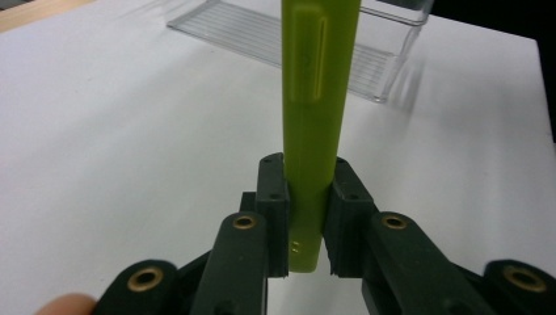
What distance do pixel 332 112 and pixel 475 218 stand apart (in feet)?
0.60

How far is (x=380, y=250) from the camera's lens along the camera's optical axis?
2.50 inches

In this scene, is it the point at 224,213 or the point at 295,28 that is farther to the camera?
the point at 224,213

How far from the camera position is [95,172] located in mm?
189

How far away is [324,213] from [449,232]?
0.462ft

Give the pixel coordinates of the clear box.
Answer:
[371, 72]

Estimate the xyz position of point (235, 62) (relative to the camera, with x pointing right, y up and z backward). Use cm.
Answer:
(-4.3, 9.7, -28.9)

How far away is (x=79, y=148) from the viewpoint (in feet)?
0.65

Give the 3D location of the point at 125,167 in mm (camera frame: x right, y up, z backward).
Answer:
(-105, -7, -194)

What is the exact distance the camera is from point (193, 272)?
0.217 feet

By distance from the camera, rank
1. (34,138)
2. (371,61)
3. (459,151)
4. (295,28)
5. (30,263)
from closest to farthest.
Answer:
1. (295,28)
2. (30,263)
3. (34,138)
4. (459,151)
5. (371,61)

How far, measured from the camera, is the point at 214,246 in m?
0.06

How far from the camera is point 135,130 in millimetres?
216

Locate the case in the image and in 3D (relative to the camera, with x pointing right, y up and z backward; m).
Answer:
(315,131), at (0.010, 0.007, -0.075)

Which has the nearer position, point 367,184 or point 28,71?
point 367,184

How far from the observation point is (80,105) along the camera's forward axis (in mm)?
227

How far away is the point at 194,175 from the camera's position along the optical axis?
0.20 m

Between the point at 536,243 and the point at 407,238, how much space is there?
0.19 meters

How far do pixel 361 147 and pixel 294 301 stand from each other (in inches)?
5.11
